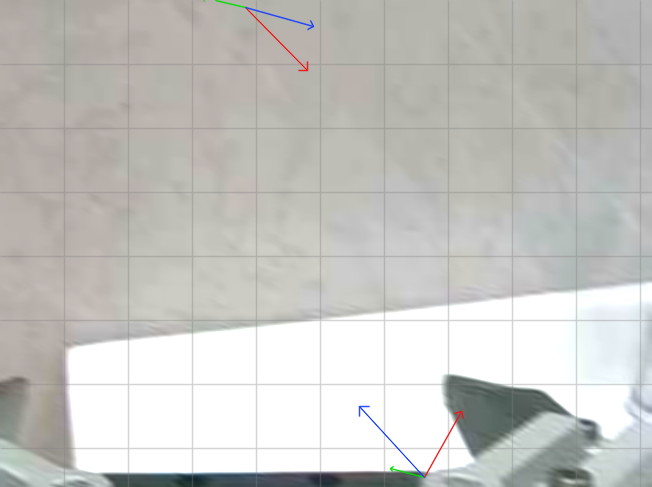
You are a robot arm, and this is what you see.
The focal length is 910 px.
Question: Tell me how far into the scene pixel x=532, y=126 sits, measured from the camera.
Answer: 0.627 meters.

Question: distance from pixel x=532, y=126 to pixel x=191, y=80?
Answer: 0.233 meters.

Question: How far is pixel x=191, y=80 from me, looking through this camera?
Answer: 0.550 meters.

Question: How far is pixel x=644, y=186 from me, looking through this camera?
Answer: 0.668 meters.

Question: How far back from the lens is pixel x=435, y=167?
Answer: 0.616 meters.

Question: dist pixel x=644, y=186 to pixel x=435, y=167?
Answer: 0.158 meters.

